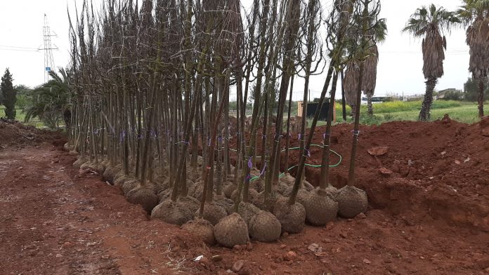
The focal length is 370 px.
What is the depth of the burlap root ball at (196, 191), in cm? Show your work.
Opposite edges: (199, 181), (193, 197)
Actual size ≈ 25.9 cm
Size in pixels = √((199 − 193)² + (197 − 181)²) = 17 px
Distance from the camera = focal length × actual size ÷ size in pixels = 370 × 25.9 ÷ 17 = 563.7 cm
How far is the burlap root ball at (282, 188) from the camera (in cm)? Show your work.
Opposite edges: (274, 184), (287, 191)
Actual size ≈ 23.2 cm
Size in pixels = √((287 − 274)² + (191 − 184)²) = 15 px
Distance from the camera = focal length × actual size ÷ size in pixels = 370 × 23.2 ÷ 15 = 572.3 cm
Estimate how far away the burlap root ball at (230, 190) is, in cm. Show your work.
Opposite edges: (234, 184), (225, 196)
Actual size ≈ 24.8 cm
Size in pixels = √((234 − 225)² + (196 − 184)²) = 15 px
Distance from the camera = focal length × actual size ÷ size in pixels = 370 × 24.8 ÷ 15 = 611.7 cm
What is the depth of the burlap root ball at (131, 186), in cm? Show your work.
Opposite edges: (122, 193), (138, 180)
Actual size ≈ 35.7 cm
Size in pixels = √((138 − 122)² + (193 − 180)²) = 21 px
Distance from the camera = focal length × actual size ÷ size in pixels = 370 × 35.7 ÷ 21 = 629.0 cm
